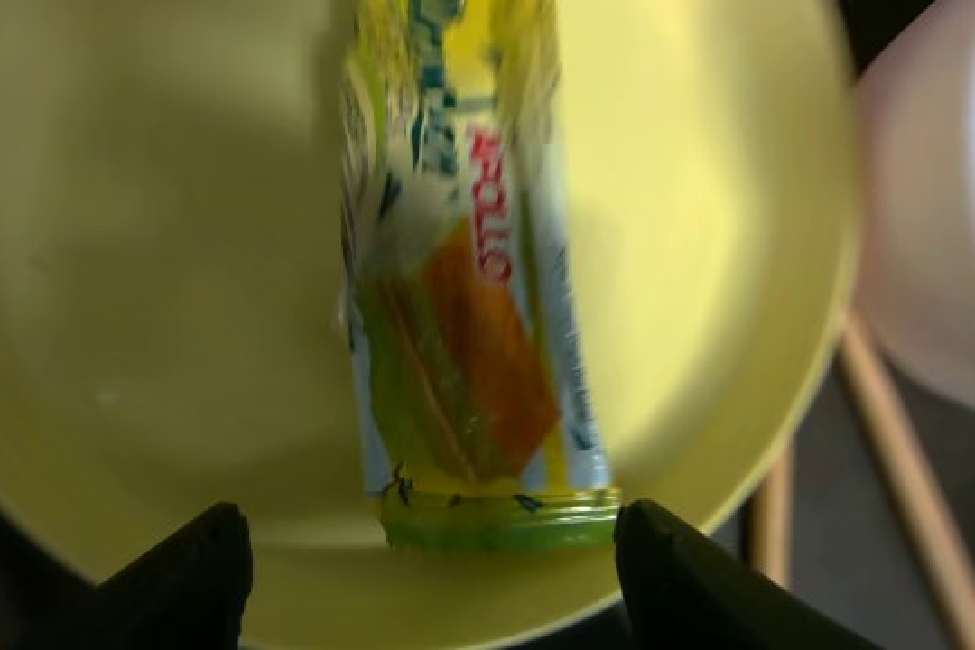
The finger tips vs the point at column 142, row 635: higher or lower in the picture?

In the picture, the finger tips appear higher than the point at column 142, row 635.

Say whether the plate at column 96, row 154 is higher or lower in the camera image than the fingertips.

In the camera image, the plate at column 96, row 154 appears higher than the fingertips.

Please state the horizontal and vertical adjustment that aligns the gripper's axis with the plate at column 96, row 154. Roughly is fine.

Go 7 cm to the left and 5 cm up.

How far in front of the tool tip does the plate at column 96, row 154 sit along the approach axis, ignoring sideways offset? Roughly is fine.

5 cm more.

